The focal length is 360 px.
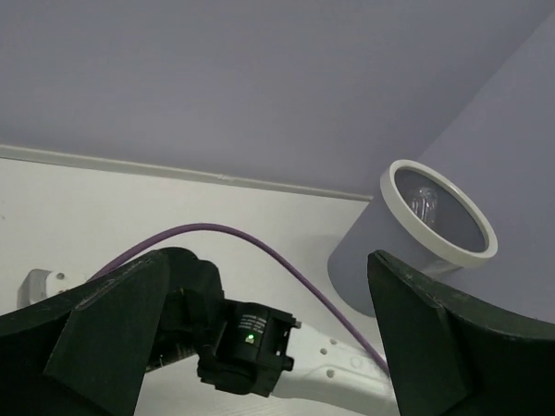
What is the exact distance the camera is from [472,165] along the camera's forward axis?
942 millimetres

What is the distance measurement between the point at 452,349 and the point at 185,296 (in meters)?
0.260

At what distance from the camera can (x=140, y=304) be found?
0.117 m

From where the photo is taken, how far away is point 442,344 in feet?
0.257

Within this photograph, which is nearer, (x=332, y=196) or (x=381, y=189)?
(x=381, y=189)

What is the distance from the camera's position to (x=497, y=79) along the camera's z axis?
90.5 cm

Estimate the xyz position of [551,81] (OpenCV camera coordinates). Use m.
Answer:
(0.615, -0.283, 0.797)

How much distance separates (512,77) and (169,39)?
2.633 ft

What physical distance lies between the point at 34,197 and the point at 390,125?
2.654ft

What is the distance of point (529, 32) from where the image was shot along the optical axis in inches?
33.33

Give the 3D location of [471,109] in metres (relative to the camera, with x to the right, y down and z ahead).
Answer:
(0.518, -0.264, 0.956)

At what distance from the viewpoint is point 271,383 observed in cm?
33.4

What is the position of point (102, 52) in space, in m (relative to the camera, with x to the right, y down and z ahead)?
(-0.287, -0.255, 0.593)

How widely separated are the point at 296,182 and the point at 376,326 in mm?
432

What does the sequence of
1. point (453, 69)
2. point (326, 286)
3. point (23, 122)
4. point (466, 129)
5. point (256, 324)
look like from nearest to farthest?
point (256, 324), point (23, 122), point (326, 286), point (453, 69), point (466, 129)

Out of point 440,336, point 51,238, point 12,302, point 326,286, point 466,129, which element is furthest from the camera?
point 466,129

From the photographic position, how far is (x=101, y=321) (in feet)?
0.304

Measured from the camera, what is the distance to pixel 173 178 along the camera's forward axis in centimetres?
80.3

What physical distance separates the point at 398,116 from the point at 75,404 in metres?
0.962

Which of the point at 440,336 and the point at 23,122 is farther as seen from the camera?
the point at 23,122

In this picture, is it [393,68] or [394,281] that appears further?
[393,68]

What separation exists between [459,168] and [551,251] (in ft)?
1.000

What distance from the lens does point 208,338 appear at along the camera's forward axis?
32.6 cm
